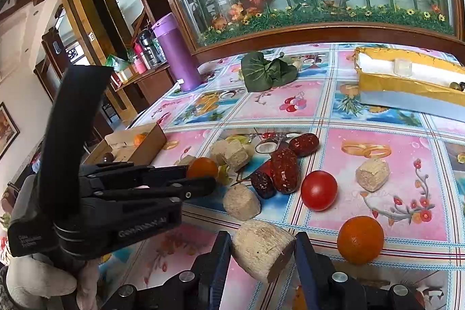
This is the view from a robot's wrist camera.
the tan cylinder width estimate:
3.3 centimeters
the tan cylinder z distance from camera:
10.2 centimeters
